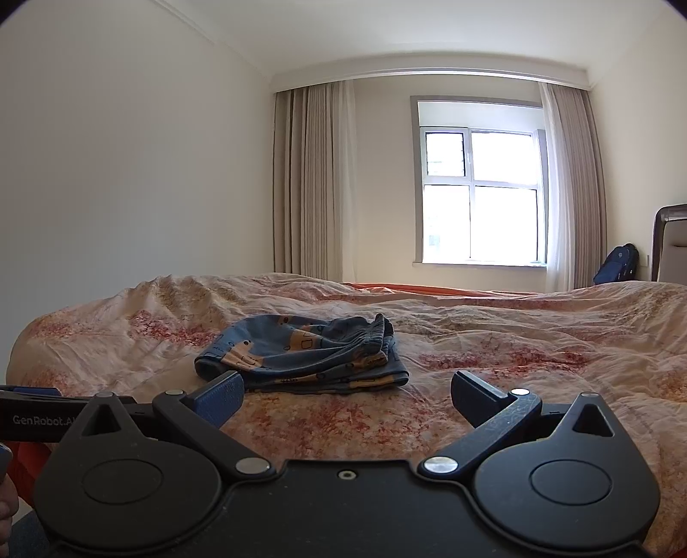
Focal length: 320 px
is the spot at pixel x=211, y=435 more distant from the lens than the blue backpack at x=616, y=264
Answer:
no
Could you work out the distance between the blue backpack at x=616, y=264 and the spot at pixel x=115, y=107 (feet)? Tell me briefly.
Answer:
Roughly 11.4 ft in a straight line.
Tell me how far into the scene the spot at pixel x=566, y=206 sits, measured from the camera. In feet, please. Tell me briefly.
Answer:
7.5 ft from the camera.
